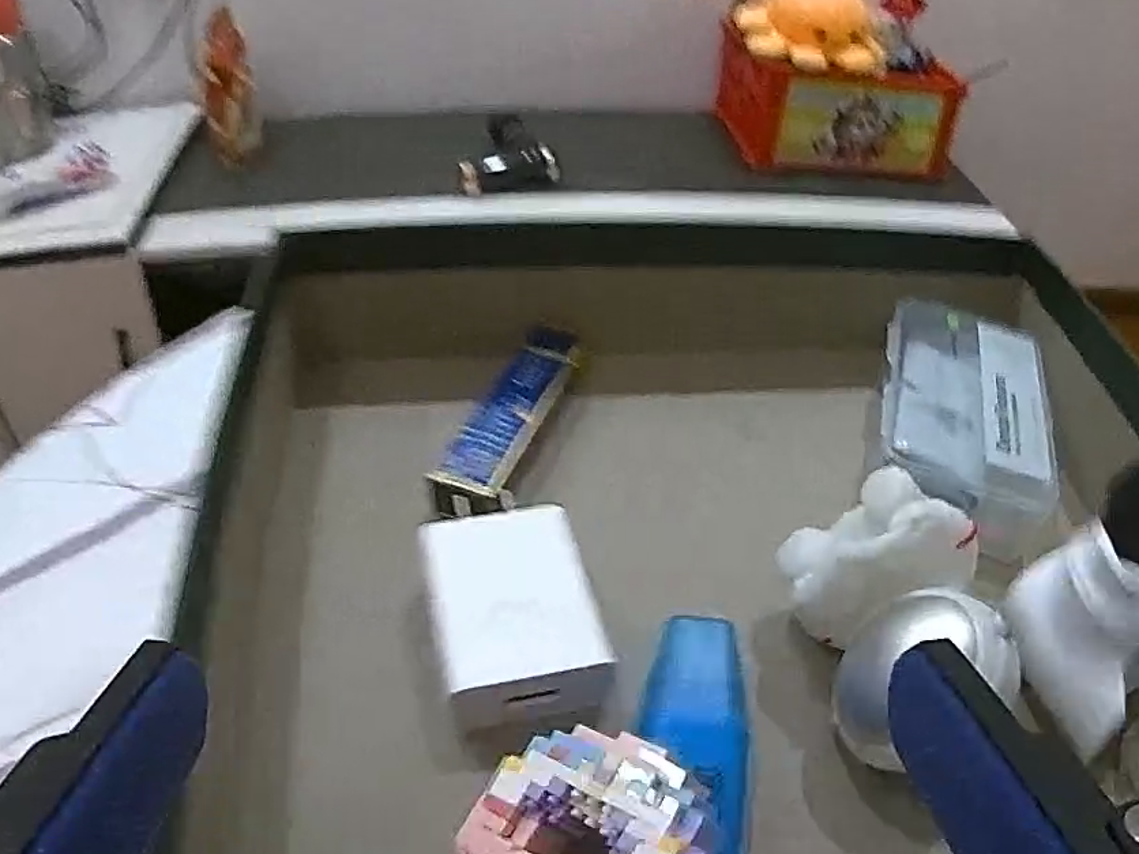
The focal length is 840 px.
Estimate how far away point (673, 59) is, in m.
1.210
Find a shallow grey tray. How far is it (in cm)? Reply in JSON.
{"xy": [235, 465], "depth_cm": 20.3}
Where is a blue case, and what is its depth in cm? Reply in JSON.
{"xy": [699, 695], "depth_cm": 18.4}
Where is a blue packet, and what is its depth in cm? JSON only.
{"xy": [507, 413], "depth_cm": 25.4}
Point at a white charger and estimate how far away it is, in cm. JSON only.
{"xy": [514, 617], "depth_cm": 19.4}
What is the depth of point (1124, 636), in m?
0.154
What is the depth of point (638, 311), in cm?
28.6
